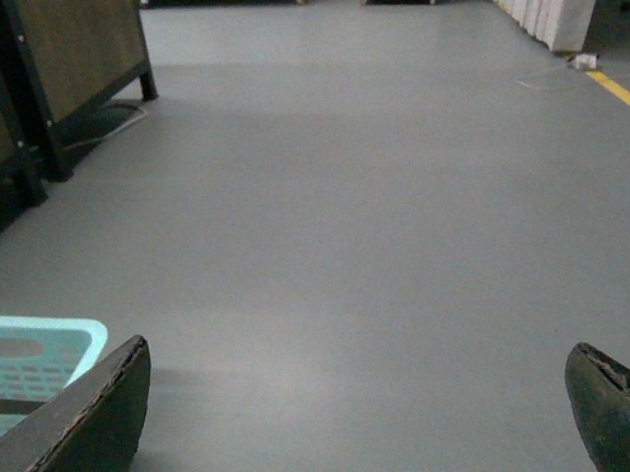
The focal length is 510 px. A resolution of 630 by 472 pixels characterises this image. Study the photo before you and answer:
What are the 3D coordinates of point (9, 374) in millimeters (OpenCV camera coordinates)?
(-375, 170, 615)

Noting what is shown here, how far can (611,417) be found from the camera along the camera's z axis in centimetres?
8.4

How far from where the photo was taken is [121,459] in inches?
3.36

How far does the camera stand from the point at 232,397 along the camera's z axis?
28.71 inches

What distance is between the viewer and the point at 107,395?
3.15 inches

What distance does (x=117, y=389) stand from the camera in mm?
83

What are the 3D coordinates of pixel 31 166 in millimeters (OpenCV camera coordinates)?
(-673, -166, 1198)

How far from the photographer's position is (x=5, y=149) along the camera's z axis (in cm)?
111.6

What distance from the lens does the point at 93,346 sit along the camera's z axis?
0.550 metres

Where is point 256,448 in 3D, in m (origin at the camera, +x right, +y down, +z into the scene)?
(-0.077, 0.279, 0.659)

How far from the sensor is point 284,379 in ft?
2.477

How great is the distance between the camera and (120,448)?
3.33 inches
